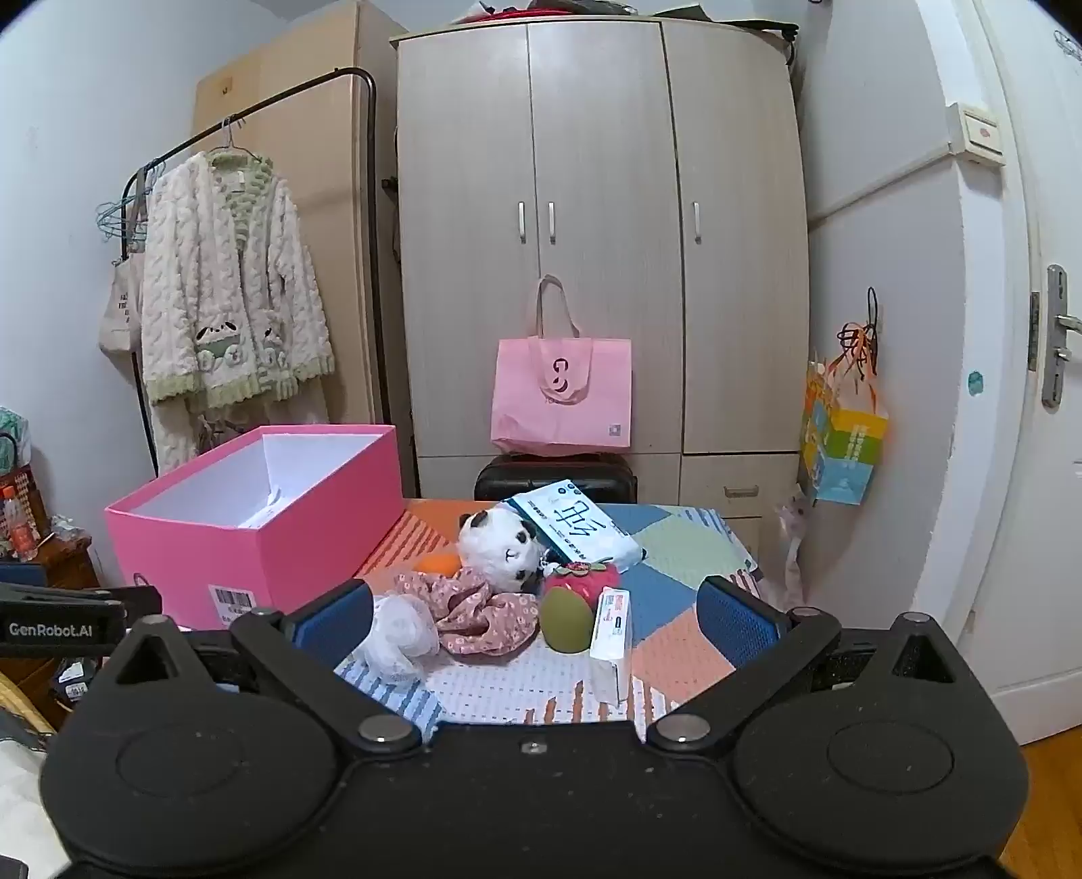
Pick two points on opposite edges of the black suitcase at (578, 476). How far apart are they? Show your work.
Real size ≈ 35.4 cm
Edges: (479, 475), (636, 478)
Apparent size = √((636 - 479)² + (478 - 475)²) = 157 px
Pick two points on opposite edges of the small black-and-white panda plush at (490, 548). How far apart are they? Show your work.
Real size ≈ 7.3 cm
Edges: (458, 545), (543, 553)
Apparent size = √((543 - 458)² + (553 - 545)²) = 85 px
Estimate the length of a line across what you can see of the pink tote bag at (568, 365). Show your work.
Real size ≈ 31.2 cm
Edges: (496, 363), (631, 368)
Apparent size = √((631 - 496)² + (368 - 363)²) = 135 px
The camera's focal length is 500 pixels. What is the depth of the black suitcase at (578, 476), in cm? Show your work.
Depth = focal length × real size / apparent size = 500 × 35.4 / 157 = 112.7 cm
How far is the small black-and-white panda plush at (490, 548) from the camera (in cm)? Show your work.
Depth = focal length × real size / apparent size = 500 × 7.3 / 85 = 42.9 cm
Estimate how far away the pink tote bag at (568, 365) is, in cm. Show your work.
Depth = focal length × real size / apparent size = 500 × 31.2 / 135 = 115.6 cm
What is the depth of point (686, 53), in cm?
92.2
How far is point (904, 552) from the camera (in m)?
0.695
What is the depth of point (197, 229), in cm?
86.2
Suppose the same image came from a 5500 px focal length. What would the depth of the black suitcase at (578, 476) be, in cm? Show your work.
Depth = focal length × real size / apparent size = 5500 × 35.4 / 157 = 1240.1 cm
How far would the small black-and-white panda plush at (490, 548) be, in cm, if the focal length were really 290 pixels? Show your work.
Depth = focal length × real size / apparent size = 290 × 7.3 / 85 = 24.9 cm
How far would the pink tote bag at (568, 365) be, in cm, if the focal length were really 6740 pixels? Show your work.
Depth = focal length × real size / apparent size = 6740 × 31.2 / 135 = 1557.7 cm
